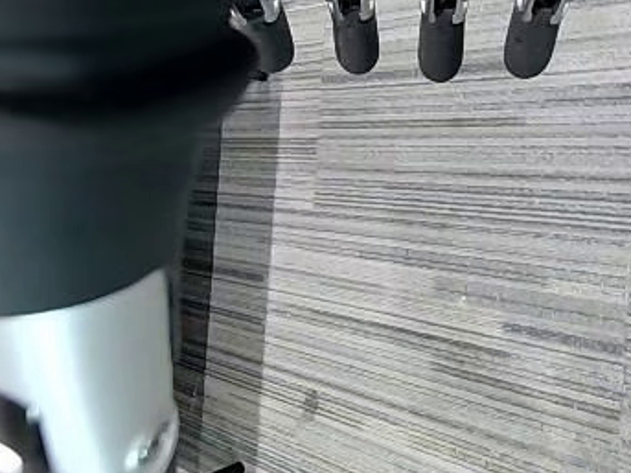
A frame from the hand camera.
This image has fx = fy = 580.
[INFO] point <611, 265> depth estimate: 22.7 in.
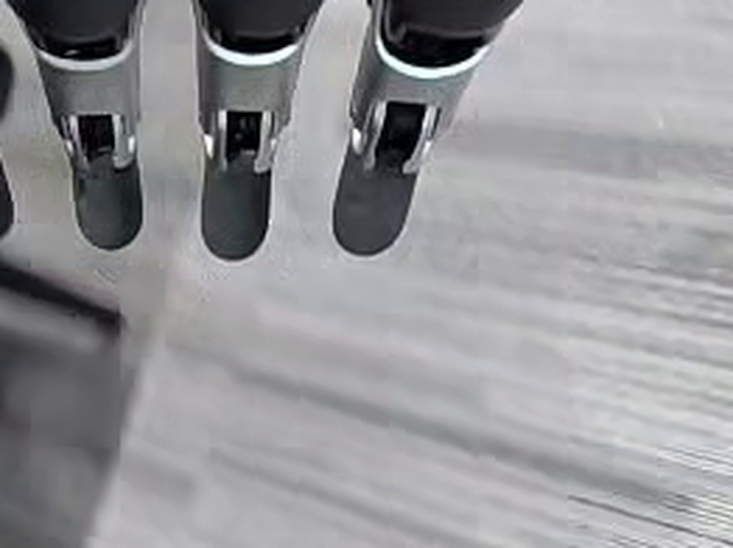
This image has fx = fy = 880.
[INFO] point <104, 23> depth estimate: 5.4 in.
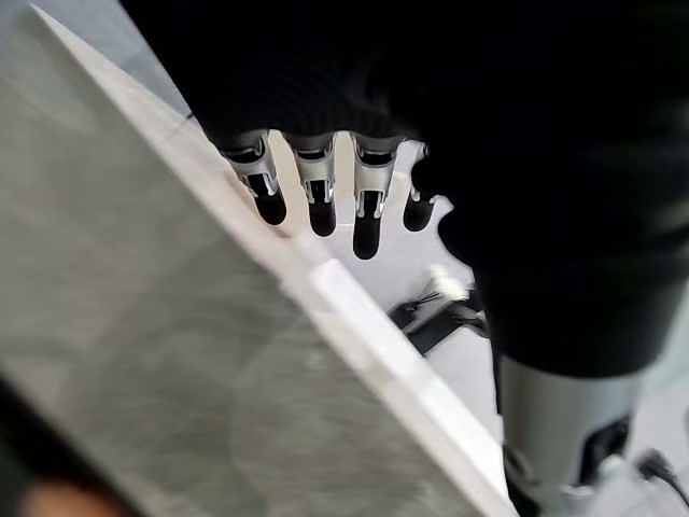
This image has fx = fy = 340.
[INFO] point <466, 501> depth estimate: 8.5 in.
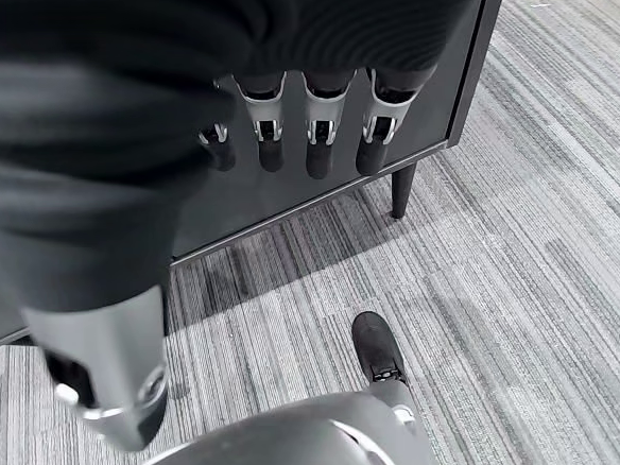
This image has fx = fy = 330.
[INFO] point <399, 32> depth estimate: 2.7 in.
